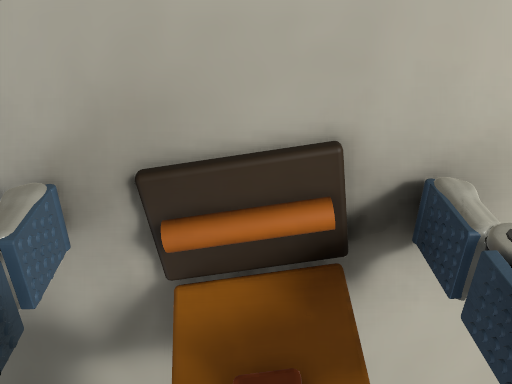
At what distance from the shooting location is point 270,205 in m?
0.136

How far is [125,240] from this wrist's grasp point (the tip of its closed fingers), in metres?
0.040

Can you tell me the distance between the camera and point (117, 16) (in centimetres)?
11.4

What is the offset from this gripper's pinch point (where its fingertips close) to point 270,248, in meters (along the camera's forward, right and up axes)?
(0.005, 0.008, -0.012)

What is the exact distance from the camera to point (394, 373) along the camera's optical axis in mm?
187

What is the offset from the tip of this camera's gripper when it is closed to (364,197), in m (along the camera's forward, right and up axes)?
(0.004, 0.037, 0.004)

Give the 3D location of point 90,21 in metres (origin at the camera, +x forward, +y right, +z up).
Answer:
(0.114, -0.041, 0.042)

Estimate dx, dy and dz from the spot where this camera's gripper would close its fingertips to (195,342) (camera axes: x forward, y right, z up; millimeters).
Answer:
(-6, -14, -38)

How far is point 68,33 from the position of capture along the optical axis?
115 millimetres

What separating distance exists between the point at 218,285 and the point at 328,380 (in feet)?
0.141

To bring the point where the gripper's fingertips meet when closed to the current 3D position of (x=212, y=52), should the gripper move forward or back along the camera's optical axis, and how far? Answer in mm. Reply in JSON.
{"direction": "back", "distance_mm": 21}

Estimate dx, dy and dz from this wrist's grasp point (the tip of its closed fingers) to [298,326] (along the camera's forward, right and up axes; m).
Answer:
(-0.007, 0.016, -0.033)

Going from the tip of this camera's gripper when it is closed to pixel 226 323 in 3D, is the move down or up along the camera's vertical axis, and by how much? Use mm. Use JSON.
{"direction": "down", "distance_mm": 33}

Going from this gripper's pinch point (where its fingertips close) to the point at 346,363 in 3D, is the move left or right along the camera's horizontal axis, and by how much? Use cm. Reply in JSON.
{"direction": "right", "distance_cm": 2.8}

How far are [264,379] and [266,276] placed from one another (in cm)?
3.3

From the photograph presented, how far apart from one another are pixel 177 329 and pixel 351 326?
0.167ft

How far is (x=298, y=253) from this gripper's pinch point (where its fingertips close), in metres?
0.023

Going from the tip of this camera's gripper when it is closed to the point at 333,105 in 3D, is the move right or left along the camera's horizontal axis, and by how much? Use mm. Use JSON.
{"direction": "right", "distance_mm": 25}

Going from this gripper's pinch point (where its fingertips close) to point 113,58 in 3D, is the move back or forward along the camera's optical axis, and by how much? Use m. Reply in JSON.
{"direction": "back", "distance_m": 0.021}

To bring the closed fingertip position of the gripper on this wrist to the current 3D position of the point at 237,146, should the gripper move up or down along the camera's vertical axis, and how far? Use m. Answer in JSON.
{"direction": "up", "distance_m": 0.019}
